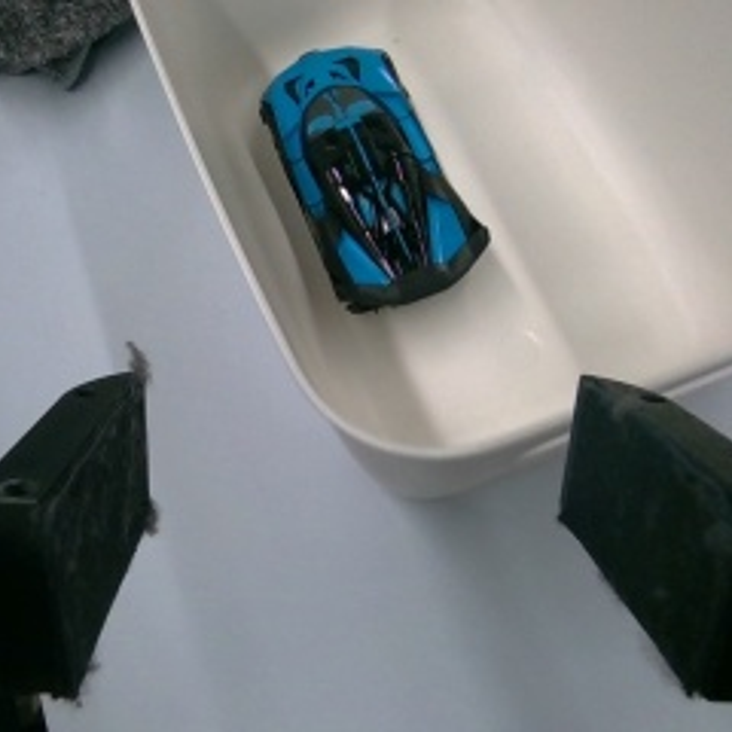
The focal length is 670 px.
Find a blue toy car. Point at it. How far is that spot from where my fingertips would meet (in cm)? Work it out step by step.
Where the fingertips would meet: pixel (344, 404), depth ≈ 11.2 cm
Blue toy car: pixel (373, 172), depth ≈ 29.0 cm
Forward = object depth - fingertip depth = 29.0 - 11.2 = 17.8 cm
Right of the fingertips ≈ 2.7 cm
Down from the fingertips ≈ -9.1 cm
Straight-line distance = √(forward² + right² + down²) = √(17.8² + 2.7² + (-9.1)²) = 20.2 cm
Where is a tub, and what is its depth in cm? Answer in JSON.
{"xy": [455, 364], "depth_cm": 29.9}
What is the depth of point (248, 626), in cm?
28.0
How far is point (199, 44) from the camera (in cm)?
31.9
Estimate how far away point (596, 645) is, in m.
0.257
